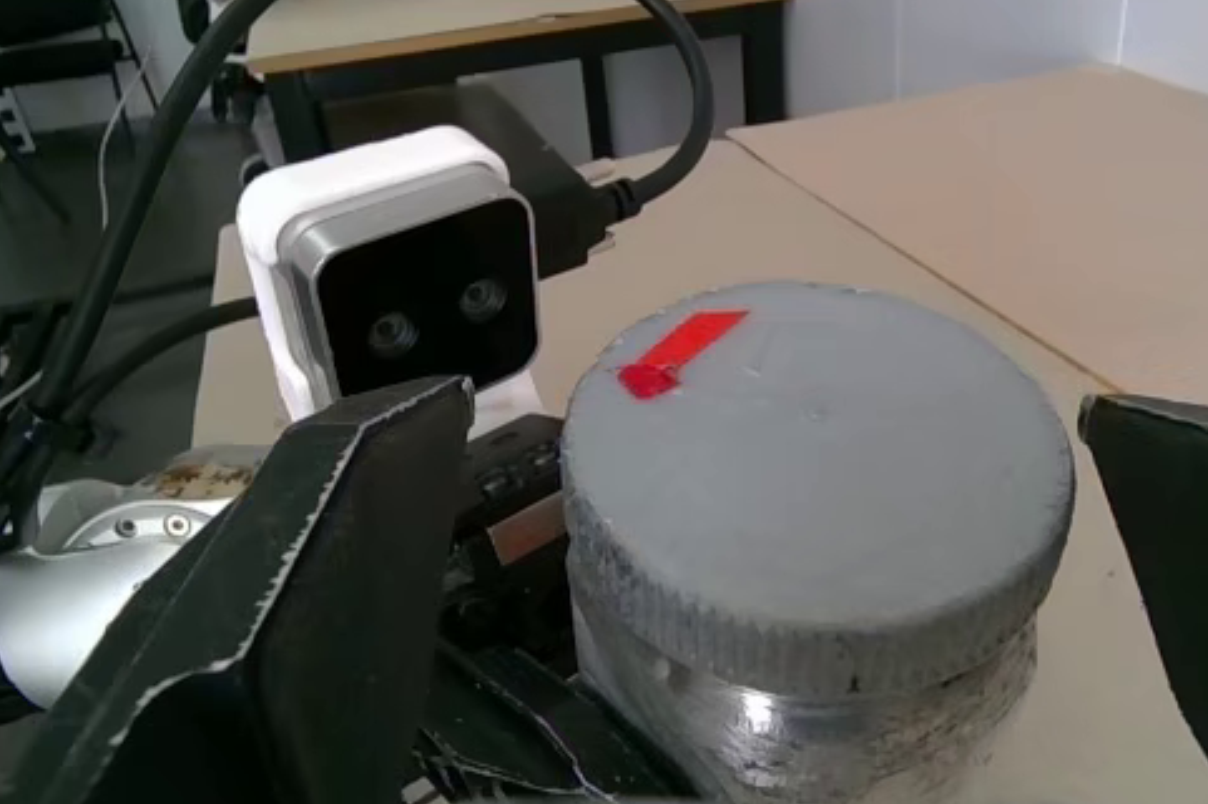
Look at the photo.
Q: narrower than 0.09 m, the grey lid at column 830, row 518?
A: Yep.
